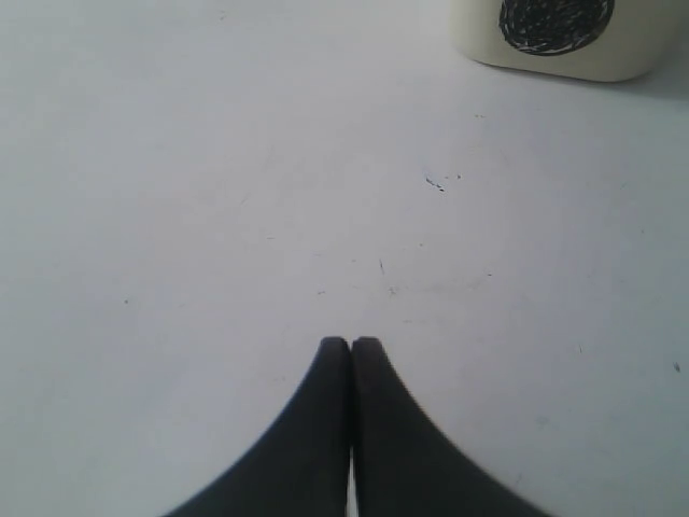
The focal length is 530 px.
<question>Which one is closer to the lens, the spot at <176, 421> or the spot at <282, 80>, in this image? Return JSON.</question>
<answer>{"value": "spot at <176, 421>"}</answer>
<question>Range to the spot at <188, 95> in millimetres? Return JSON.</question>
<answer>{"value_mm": 374}</answer>
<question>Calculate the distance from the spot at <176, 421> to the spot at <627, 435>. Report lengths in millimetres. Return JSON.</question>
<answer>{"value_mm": 181}</answer>
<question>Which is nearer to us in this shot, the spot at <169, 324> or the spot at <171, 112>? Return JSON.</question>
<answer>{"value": "spot at <169, 324>"}</answer>
